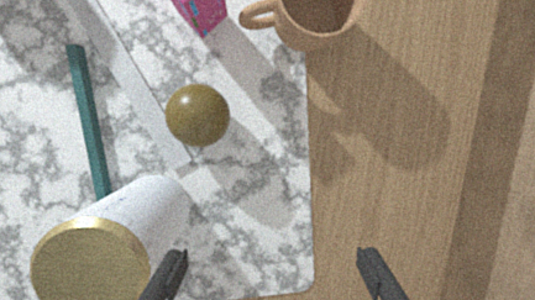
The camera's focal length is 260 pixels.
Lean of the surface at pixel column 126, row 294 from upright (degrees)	89
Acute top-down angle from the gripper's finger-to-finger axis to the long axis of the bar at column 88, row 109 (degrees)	84
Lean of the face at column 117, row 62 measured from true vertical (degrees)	90
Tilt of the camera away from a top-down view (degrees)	8
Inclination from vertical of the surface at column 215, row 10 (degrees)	0
